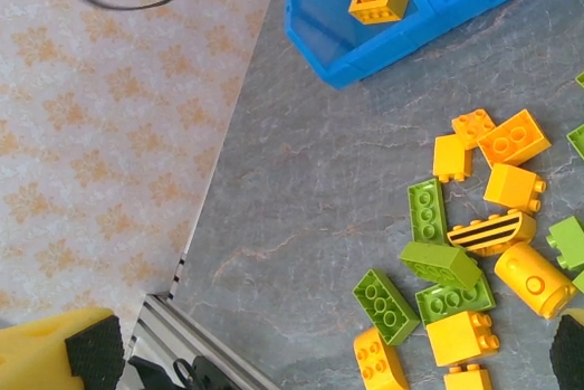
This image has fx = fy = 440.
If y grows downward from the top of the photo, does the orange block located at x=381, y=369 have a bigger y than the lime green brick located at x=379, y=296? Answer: yes
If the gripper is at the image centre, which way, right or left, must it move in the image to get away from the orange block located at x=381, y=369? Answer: left
